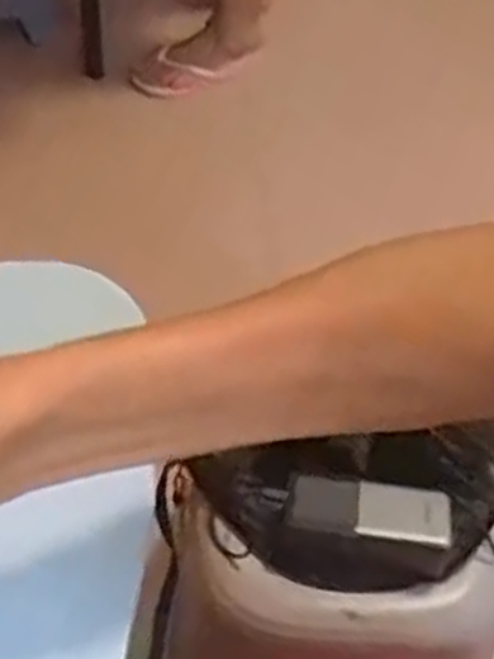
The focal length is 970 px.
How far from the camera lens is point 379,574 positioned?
0.79m

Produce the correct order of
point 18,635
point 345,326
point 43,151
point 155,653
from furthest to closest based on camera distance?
1. point 43,151
2. point 155,653
3. point 18,635
4. point 345,326

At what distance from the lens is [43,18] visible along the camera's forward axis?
1732 mm

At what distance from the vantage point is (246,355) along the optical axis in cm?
28.7

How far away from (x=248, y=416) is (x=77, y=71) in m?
1.64

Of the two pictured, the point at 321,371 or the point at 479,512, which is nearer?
the point at 321,371

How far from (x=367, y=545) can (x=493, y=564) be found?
11.4cm

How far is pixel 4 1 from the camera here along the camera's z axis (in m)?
1.72

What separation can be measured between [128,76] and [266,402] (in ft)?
5.25

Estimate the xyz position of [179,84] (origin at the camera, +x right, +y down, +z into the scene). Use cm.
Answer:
(-12.5, -45.1, 174.7)

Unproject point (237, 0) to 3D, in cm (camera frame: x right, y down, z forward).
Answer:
(-1.7, -60.1, 172.4)

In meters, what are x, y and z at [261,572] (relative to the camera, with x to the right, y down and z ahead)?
(0.012, 0.194, 0.794)

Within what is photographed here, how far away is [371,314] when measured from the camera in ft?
0.98

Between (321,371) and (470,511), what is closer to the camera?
(321,371)

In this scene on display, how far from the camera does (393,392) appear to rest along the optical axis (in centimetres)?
30.8

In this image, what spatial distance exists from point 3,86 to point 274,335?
1.66 metres

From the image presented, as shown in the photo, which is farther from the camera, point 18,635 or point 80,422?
point 18,635

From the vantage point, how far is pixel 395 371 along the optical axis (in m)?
0.30

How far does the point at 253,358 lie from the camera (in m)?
0.29

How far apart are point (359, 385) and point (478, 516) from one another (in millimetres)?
549

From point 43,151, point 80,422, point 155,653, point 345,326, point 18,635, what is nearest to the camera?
point 80,422

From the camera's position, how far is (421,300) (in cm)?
30.7

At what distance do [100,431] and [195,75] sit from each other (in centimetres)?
157.1
